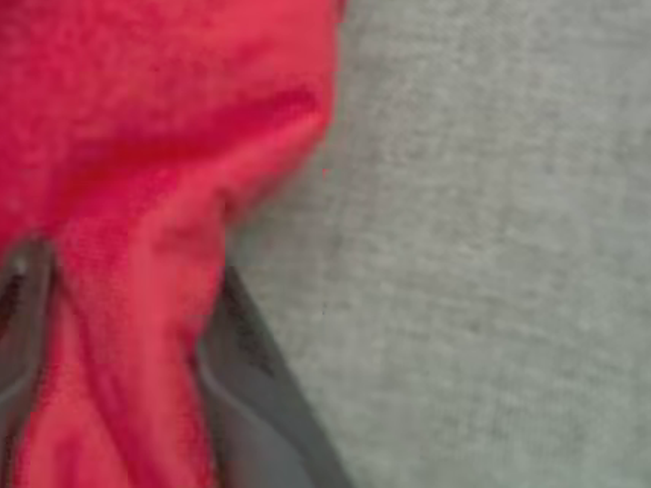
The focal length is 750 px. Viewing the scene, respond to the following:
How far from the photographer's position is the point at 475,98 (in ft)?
0.353

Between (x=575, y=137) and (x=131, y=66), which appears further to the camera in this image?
(x=575, y=137)

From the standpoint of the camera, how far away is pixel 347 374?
0.282 ft

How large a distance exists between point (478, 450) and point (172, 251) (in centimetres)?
3.7

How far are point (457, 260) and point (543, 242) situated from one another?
1.0 centimetres

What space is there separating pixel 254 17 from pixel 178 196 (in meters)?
0.023

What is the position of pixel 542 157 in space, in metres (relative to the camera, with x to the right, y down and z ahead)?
(0.026, -0.011, 0.103)

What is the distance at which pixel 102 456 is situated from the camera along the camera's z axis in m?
0.072

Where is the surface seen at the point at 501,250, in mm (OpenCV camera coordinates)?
(20, 1, 95)

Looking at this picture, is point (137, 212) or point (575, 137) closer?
point (137, 212)

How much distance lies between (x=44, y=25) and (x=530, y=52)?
0.219ft

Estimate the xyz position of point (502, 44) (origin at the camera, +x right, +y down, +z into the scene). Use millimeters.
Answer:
(24, -28, 113)

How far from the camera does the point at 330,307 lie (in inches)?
3.53

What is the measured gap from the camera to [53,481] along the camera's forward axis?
0.069 m

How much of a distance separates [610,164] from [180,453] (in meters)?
0.064

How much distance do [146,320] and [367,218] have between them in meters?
0.033

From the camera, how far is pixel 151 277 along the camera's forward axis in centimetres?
7.7

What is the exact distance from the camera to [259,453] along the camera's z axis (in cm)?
6.8

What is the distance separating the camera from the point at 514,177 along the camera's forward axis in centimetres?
10.1

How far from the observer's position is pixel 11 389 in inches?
2.74
